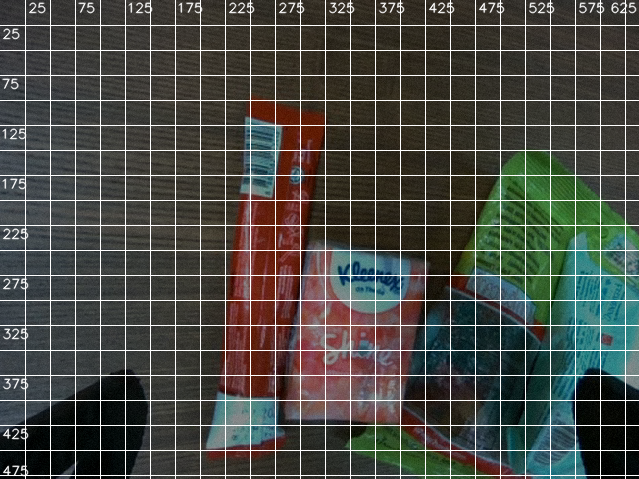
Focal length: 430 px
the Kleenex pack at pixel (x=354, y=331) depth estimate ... 18.0 cm.
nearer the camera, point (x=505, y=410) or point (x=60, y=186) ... Point (x=60, y=186).
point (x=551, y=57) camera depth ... 23.2 cm.
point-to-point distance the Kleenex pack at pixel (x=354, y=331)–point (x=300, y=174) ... 7.2 cm.
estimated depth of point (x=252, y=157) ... 18.6 cm.
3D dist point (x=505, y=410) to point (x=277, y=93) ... 18.3 cm.
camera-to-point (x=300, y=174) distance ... 19.2 cm.
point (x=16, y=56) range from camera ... 16.7 cm.
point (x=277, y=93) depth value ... 19.3 cm.
